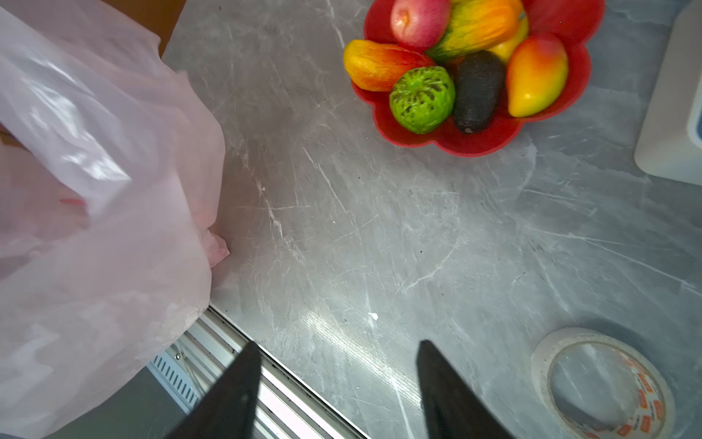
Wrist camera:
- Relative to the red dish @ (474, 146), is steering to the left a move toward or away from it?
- away from
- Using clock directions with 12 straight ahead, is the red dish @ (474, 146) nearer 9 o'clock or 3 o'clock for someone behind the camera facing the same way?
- 3 o'clock
